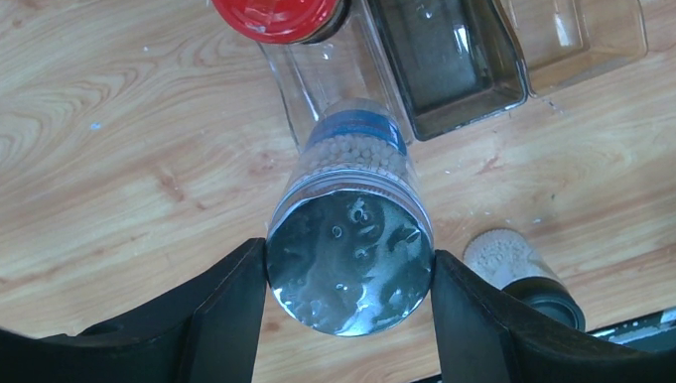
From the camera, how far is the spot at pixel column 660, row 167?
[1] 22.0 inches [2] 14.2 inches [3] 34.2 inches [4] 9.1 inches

2

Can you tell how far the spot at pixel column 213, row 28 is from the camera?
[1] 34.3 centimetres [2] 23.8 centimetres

1

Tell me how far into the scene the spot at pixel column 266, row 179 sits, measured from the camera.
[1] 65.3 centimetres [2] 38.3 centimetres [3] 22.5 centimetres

2

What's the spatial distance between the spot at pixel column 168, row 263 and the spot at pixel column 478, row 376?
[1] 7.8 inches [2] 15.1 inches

2

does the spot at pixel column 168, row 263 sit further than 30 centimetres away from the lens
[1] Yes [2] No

1

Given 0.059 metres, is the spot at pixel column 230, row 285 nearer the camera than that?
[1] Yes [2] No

2

